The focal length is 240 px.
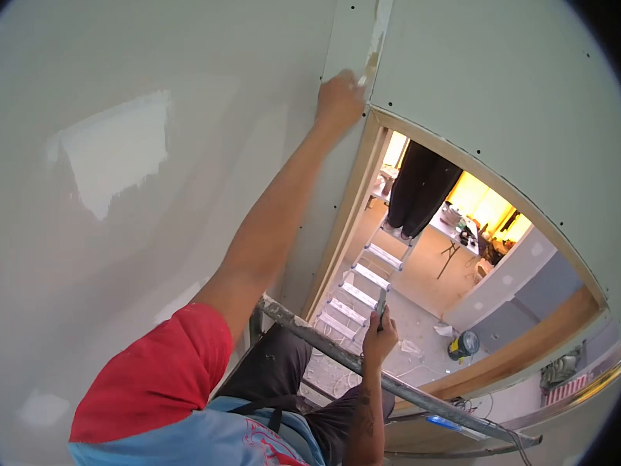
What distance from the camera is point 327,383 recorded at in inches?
63.89

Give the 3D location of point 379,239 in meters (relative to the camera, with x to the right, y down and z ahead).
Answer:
(0.697, 0.058, 2.353)

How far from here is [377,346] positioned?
1.515 ft

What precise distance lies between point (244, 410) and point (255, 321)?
28.9cm

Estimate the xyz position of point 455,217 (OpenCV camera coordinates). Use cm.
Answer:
(152.4, -17.6, 216.9)

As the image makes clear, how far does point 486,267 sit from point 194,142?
2.688m

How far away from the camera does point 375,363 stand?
44.3cm

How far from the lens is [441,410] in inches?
15.98

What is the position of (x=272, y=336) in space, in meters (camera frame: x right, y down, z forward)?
(-0.106, 0.300, 0.638)

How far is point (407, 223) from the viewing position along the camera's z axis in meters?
1.357

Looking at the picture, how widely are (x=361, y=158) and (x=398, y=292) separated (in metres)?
2.175

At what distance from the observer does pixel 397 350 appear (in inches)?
71.64

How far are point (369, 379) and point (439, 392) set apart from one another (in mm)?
553

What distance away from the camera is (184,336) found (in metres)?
0.178

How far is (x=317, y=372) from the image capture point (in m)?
1.659

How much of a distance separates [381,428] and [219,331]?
398mm

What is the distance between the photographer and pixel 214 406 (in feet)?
1.296
